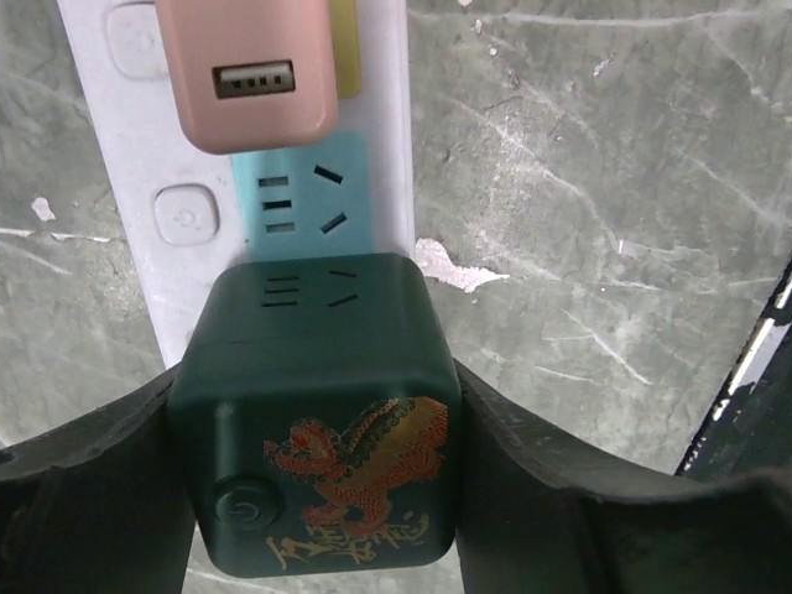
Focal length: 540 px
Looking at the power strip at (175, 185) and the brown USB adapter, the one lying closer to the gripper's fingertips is the power strip.
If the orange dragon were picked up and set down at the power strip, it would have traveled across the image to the left.
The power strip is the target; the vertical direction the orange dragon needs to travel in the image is up.
